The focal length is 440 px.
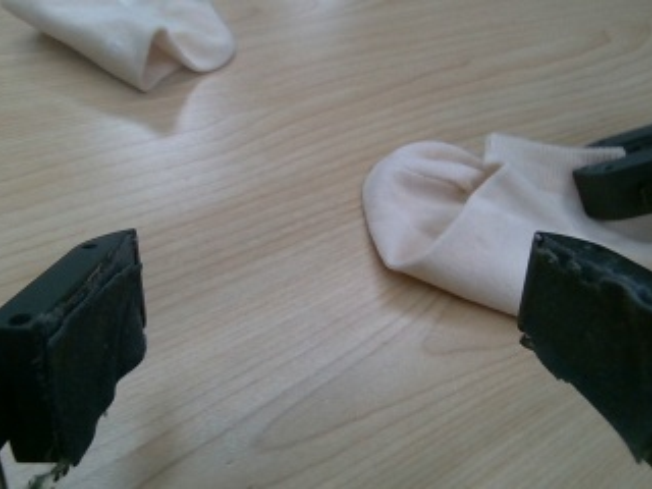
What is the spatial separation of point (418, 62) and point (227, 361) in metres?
0.21

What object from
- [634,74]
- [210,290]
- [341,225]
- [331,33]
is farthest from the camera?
[634,74]

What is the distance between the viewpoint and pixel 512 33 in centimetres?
30.4

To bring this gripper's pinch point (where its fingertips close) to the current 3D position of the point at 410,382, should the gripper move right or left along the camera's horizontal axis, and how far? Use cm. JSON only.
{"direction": "right", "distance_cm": 2.5}

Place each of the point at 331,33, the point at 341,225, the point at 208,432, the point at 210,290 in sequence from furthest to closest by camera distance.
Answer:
the point at 331,33
the point at 341,225
the point at 210,290
the point at 208,432

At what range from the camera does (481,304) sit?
0.15m

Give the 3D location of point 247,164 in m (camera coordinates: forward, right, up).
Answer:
(0.180, -0.033, 0.033)

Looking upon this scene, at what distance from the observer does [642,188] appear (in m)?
0.17

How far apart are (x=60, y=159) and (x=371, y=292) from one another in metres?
0.13

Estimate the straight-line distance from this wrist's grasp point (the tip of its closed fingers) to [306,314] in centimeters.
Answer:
3.1

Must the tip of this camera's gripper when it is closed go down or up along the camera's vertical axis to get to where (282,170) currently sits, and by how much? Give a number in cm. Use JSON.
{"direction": "up", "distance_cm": 3.8}

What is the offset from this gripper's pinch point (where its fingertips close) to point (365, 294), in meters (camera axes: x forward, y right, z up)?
(0.037, 0.013, -0.009)

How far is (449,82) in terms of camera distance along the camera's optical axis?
0.25 m

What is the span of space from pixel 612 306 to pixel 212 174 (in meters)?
0.14

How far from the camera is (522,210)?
0.572 ft

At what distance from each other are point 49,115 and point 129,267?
0.14 m

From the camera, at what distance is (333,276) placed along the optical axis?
152 millimetres

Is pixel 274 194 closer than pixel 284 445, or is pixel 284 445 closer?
pixel 284 445

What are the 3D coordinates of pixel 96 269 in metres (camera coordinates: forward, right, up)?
(0.074, -0.040, -0.004)

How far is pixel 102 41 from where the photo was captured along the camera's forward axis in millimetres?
185

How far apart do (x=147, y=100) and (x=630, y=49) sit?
31.8 centimetres

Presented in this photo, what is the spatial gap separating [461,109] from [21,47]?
0.22 meters

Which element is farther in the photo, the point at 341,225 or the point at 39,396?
the point at 341,225

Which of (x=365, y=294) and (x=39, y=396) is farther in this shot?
(x=365, y=294)

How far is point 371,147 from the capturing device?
201 mm

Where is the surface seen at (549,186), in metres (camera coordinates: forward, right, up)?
(0.183, 0.088, 0.023)

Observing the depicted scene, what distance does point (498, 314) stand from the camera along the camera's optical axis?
0.15m
